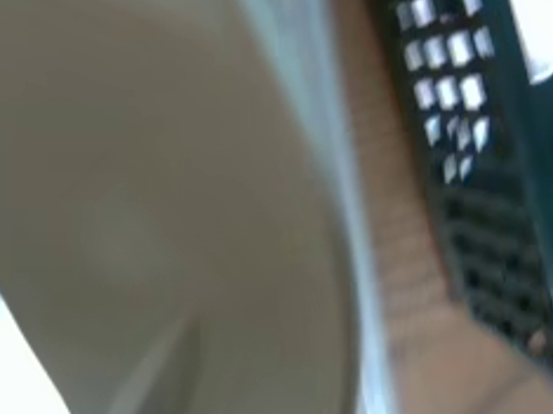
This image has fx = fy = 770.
Q1. What is the distance between the camera and the point at column 547, row 278? Use a full sentence.
A1. In camera coordinates, the point at column 547, row 278 has a depth of 20.6 centimeters.

Q2. Is the distance from the camera to the point at column 469, row 125 smaller than the distance from the camera to the point at column 363, row 226? True or false?
A2. True.

Q3. If you stretched a string from the point at column 22, row 386 straight to the point at column 495, row 290, how long would it be? Use a full sentence.
A3. The distance of the point at column 22, row 386 from the point at column 495, row 290 is about 15.4 centimeters.

